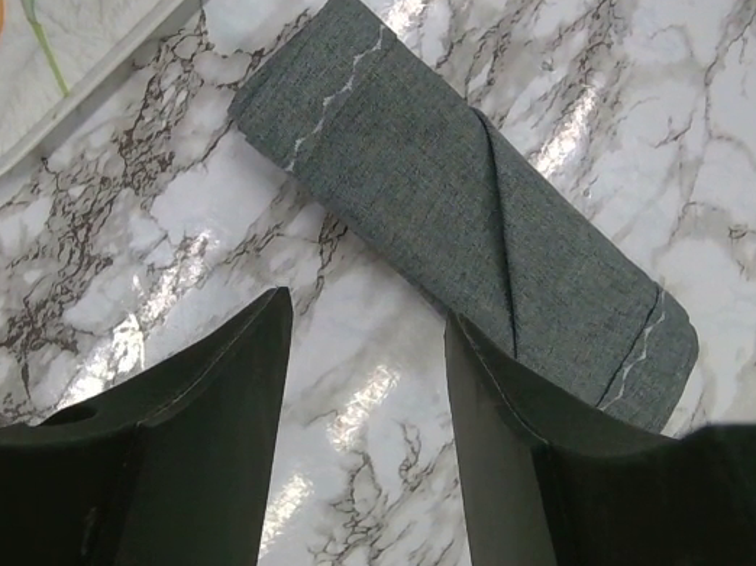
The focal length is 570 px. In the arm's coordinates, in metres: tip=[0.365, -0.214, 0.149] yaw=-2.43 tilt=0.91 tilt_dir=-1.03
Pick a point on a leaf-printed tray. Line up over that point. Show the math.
Leaf-printed tray: at (29, 22)
Where the gripper would land: (317, 298)
Gap right in the image ~ -0.123 m
Gap up in the image ~ 0.119 m
Image right, in the arm's axes = (cos(yaw), sin(yaw)) = (cos(-2.43), sin(-2.43)) = (-0.757, -0.653)
Image up, in the arm's axes = (-sin(yaw), cos(yaw)) = (0.653, -0.757)
Move = gap right * image right + gap up * image up = -0.123 * (-0.757, -0.653) + 0.119 * (0.653, -0.757) = (0.171, -0.010) m
New position = tip + move = (0.365, -0.214) + (0.171, -0.010) = (0.536, -0.224) m
Distance to move = sqrt(0.171**2 + (-0.010)**2) = 0.171 m
Lined up to begin with (within 0.02 m)? 0.171 >= 0.02, so no
